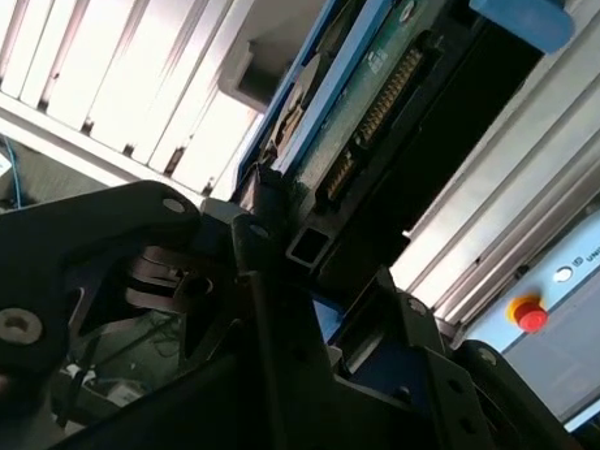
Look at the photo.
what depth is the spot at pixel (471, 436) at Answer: approx. 8.4 cm
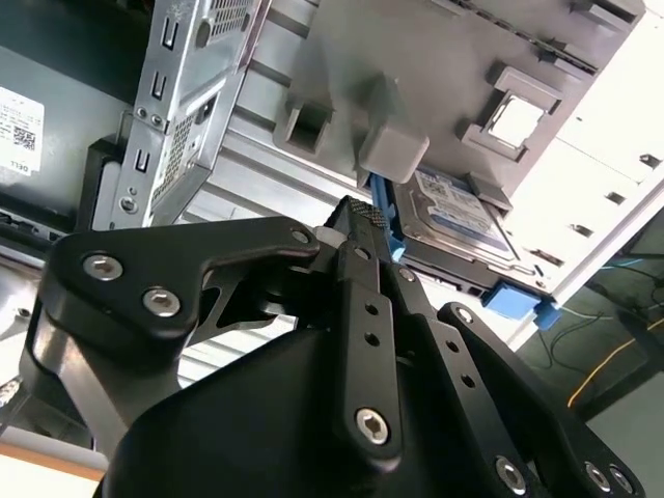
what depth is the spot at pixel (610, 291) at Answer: approx. 141.3 cm
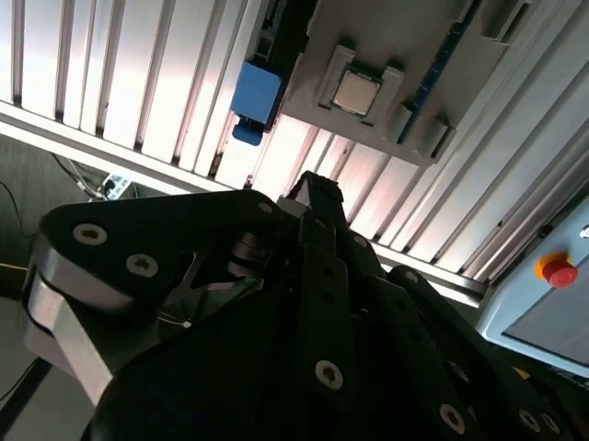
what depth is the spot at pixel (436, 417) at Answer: approx. 6.4 cm
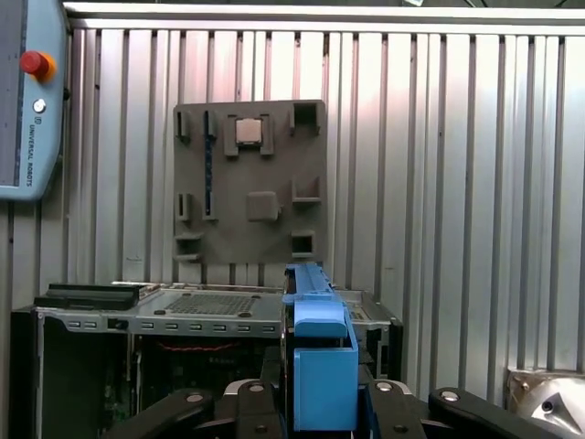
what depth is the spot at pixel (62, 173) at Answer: approx. 50.6 cm
